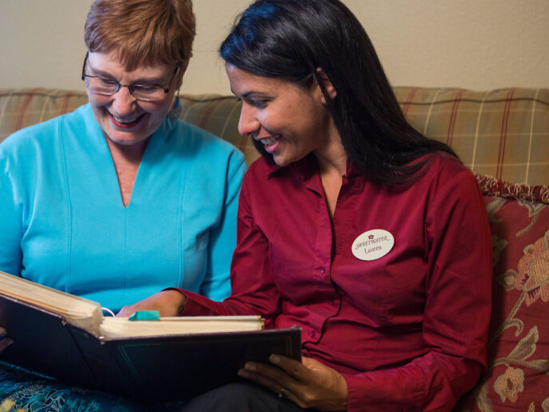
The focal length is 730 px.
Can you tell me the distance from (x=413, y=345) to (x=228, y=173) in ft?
1.98

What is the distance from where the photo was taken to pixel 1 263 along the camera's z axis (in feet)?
5.06

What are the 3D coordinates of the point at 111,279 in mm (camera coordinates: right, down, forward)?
(-354, 160, 1571)

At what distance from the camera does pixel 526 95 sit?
1.69 m

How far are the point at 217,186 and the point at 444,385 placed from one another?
0.68 meters

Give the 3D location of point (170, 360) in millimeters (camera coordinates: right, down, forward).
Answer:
(-153, 229, 1068)

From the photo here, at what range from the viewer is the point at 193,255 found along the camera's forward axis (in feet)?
5.27

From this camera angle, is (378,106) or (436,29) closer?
(378,106)

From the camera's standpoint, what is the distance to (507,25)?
192 centimetres

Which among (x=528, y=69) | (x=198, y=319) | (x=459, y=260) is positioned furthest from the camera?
(x=528, y=69)

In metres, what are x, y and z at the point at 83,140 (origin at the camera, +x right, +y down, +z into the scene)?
(-0.43, -0.15, 1.63)

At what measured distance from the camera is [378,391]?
3.97 feet

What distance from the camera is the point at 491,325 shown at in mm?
1388

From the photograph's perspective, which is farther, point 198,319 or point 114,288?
point 114,288

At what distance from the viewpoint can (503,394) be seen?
4.39 feet

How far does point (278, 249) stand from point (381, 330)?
9.9 inches

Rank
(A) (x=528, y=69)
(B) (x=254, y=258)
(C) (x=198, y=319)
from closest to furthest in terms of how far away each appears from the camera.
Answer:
(C) (x=198, y=319) → (B) (x=254, y=258) → (A) (x=528, y=69)

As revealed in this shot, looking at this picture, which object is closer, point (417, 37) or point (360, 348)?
point (360, 348)

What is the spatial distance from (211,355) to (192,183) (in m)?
0.63

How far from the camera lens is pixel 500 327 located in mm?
1375

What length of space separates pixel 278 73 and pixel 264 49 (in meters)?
0.05

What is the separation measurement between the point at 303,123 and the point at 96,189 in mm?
523

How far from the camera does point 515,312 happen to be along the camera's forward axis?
4.49 ft
